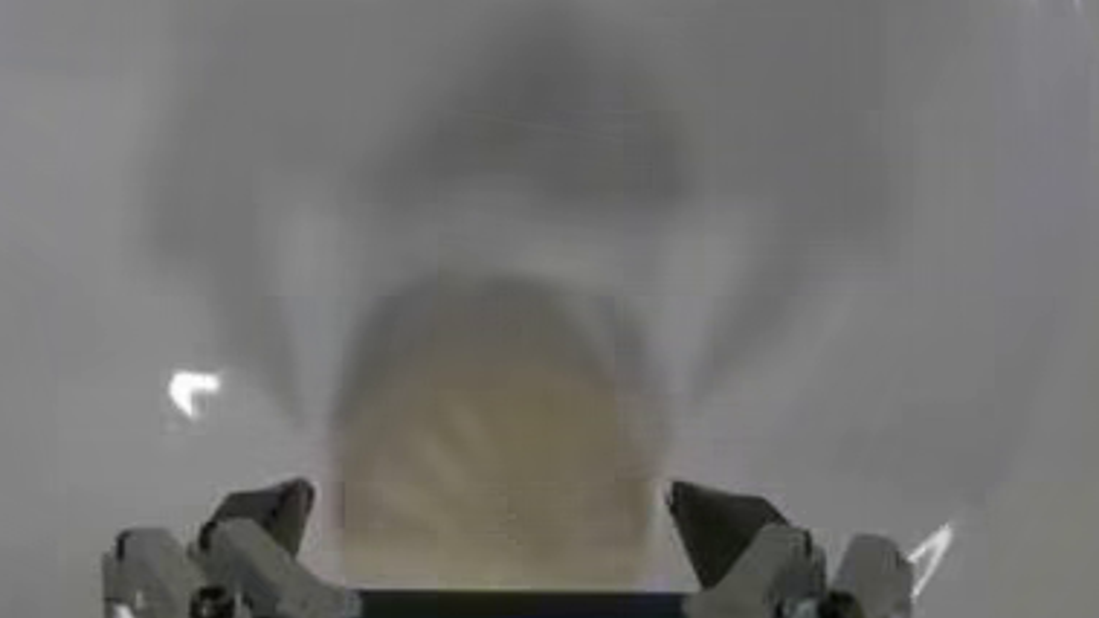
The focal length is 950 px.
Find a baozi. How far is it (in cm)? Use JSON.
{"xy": [497, 419], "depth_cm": 24.9}
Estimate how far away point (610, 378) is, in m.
0.252
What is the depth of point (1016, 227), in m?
0.253
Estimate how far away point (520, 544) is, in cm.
24.9
